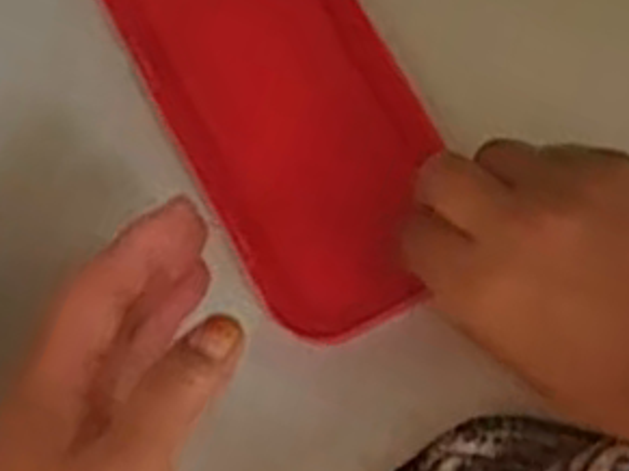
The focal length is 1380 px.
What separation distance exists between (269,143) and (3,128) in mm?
113

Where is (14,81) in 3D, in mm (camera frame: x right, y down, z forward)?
(-118, -61, 557)

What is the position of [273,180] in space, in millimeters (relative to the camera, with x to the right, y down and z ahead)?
(-15, -20, 508)

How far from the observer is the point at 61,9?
0.562 metres

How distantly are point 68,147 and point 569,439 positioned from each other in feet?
0.741

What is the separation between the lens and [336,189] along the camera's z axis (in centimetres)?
50.2

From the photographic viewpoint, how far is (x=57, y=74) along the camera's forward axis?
1.823ft

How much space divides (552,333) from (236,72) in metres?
0.175

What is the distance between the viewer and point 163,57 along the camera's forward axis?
21.12 inches

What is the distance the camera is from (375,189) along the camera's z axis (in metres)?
0.500

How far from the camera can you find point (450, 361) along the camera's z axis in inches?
19.57

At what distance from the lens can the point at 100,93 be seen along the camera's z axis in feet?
1.801

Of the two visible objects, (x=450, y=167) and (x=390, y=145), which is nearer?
(x=450, y=167)

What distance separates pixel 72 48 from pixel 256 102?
0.291 feet

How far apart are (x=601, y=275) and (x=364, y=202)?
0.119m

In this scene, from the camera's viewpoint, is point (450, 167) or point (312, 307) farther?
point (312, 307)

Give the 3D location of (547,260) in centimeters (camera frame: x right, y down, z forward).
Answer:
(7.0, 0.7, 41.1)

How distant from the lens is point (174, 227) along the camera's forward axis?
0.448 m

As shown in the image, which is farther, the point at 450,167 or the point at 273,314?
the point at 273,314

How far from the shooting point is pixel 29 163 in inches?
21.62

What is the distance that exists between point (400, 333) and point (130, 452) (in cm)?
14.0
